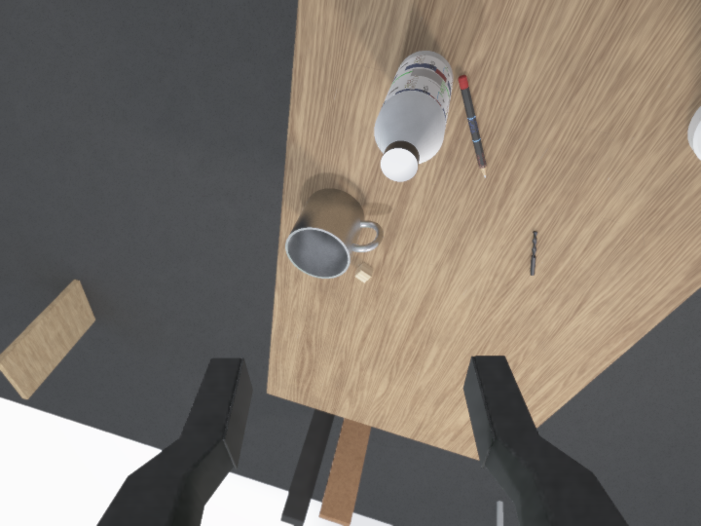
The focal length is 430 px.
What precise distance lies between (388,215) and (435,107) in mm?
252

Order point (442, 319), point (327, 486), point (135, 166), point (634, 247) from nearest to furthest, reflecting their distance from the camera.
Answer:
point (634, 247) < point (442, 319) < point (135, 166) < point (327, 486)

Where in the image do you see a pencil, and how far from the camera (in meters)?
[472, 123], 0.487 meters

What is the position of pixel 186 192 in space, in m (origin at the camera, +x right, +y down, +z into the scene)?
(-0.717, -0.308, 1.876)

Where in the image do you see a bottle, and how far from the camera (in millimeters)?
(414, 114), 358 millimeters

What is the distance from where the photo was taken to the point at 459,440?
3.292 ft

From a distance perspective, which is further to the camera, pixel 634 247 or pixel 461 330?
pixel 461 330

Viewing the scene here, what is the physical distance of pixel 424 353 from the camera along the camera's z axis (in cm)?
80.8

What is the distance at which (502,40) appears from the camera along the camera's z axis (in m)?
0.432

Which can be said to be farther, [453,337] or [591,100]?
[453,337]

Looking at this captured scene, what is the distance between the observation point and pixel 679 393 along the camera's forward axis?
2.006 metres

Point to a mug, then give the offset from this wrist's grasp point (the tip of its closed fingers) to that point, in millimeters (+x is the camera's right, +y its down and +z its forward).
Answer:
[335, 221], offset (-22, -88, 420)

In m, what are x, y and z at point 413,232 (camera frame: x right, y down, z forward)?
(0.091, -0.044, 0.622)

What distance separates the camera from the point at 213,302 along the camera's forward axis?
7.840 feet

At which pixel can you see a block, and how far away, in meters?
[363,272], 0.673 meters

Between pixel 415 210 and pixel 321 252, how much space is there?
5.84 inches

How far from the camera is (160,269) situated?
2298 millimetres

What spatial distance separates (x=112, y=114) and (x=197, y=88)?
16.74 inches

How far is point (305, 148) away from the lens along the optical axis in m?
0.570

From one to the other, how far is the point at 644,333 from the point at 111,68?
178.3 cm

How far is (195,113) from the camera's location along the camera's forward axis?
5.239ft
